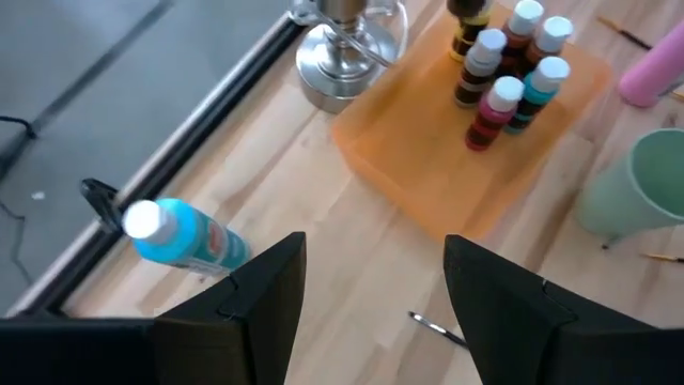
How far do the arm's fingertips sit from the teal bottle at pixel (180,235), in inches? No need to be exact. 8 in.
